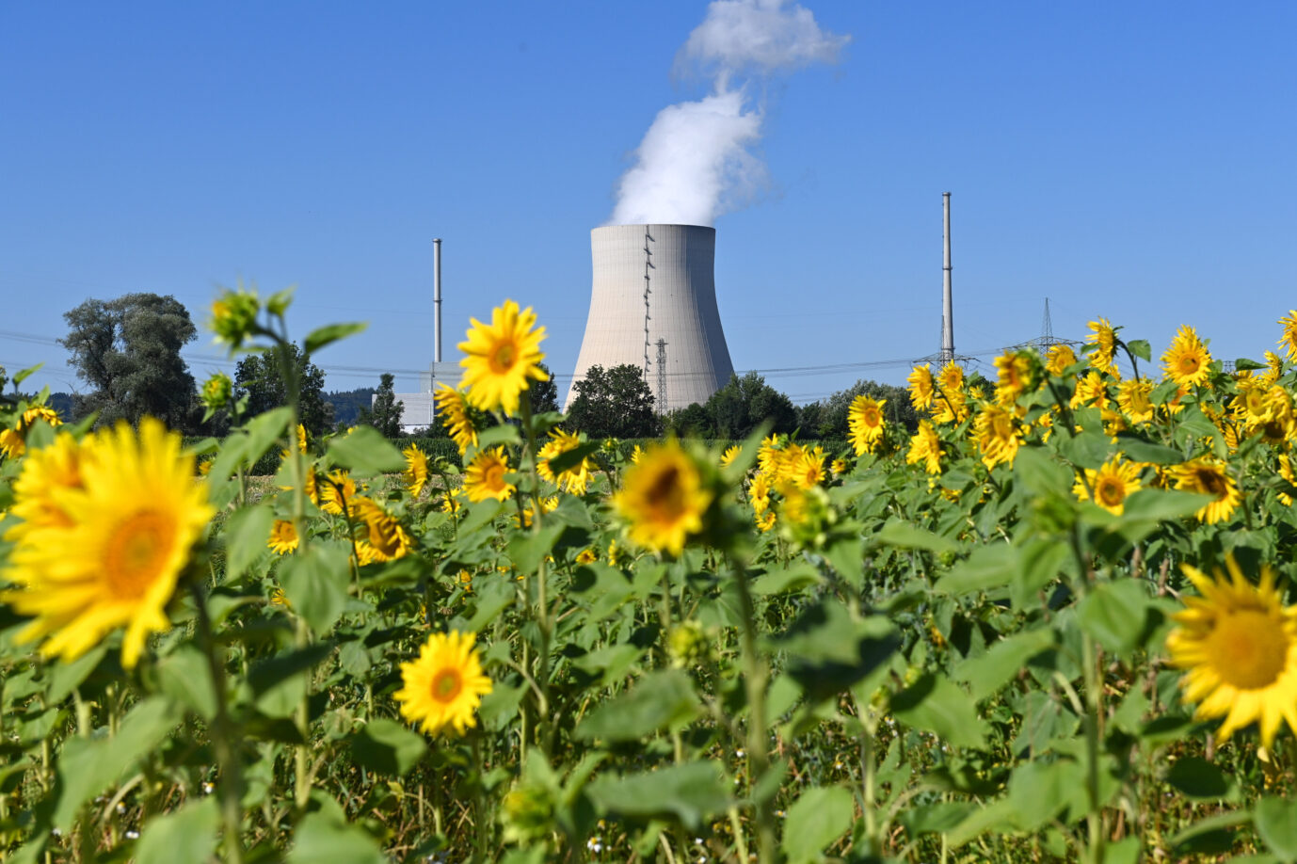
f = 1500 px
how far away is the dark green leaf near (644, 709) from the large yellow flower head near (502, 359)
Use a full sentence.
The vector from the large yellow flower head near (502, 359) to the dark green leaf near (644, 709) has a length of 1.8 ft.
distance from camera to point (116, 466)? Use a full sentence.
In this image, the depth of point (116, 466) is roughly 6.3 ft.
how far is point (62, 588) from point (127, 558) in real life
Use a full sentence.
The segment joining point (127, 558) and point (62, 588) has a length of 0.3 ft.
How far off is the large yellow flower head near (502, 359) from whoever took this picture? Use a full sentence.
By my estimate, the large yellow flower head near (502, 359) is 7.0 ft from the camera.
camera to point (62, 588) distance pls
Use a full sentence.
The camera's distance to point (62, 588) comes out to 6.3 ft.
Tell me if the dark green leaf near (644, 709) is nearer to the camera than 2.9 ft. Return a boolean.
False
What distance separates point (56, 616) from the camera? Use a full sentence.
The camera sees point (56, 616) at a depth of 6.3 ft.
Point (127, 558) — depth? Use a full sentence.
The distance between the lens and point (127, 558) is 6.3 ft.
